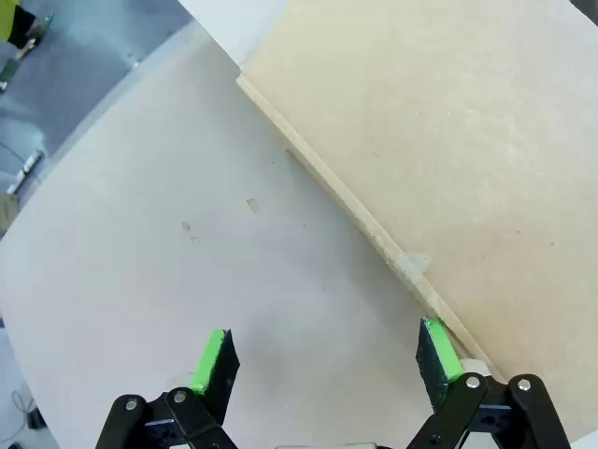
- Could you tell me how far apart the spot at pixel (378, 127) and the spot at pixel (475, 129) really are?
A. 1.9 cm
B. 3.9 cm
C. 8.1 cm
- B.
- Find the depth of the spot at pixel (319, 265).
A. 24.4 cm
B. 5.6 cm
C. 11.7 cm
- A.
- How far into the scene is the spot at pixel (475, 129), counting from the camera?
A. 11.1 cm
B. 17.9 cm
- A.
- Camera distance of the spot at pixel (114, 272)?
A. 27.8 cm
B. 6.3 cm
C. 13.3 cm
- A.
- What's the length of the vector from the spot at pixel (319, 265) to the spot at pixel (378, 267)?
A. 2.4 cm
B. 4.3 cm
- B.
